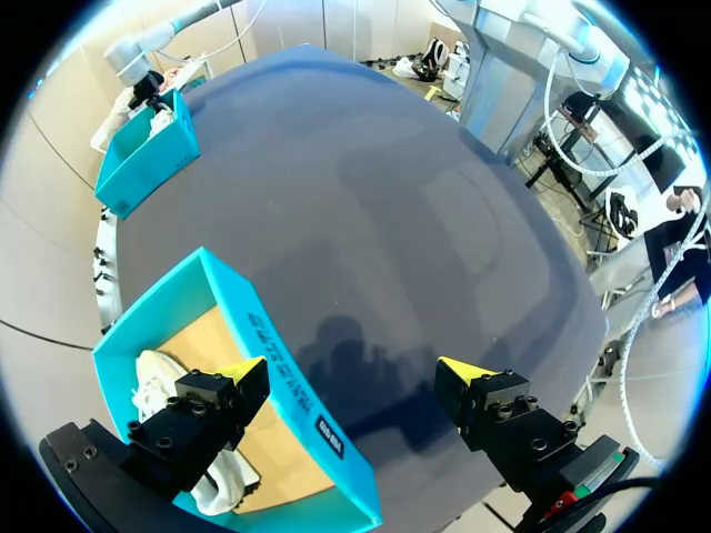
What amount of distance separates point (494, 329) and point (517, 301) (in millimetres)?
76

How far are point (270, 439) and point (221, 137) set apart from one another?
696mm

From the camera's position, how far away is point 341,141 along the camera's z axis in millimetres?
467

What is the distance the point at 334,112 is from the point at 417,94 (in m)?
0.281

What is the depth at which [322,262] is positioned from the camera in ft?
1.227

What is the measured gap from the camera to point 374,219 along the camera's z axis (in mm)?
401

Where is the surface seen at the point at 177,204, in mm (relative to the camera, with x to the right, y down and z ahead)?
(-409, -155, 416)

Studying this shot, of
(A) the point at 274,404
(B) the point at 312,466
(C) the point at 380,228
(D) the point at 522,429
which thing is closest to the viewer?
(D) the point at 522,429

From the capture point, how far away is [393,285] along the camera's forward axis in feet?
1.192

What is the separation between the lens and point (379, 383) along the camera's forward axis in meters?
0.316

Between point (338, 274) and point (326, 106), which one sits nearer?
point (338, 274)

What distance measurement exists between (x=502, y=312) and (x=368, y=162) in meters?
0.388

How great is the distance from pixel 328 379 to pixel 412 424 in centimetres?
14.9

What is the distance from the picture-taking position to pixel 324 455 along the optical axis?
174 millimetres

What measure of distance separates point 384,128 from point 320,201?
0.266 metres

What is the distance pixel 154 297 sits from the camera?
217 millimetres

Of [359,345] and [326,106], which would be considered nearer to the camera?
[359,345]

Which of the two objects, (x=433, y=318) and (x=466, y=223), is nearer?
(x=433, y=318)

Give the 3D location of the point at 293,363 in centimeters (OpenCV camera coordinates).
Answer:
(-8.5, 13.1, 31.0)

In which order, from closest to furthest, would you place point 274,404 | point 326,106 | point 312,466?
point 274,404, point 312,466, point 326,106

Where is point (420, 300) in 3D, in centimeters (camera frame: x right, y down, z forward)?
(10.5, 4.5, 35.6)

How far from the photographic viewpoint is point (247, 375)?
0.284ft

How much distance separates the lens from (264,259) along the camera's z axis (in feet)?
1.229
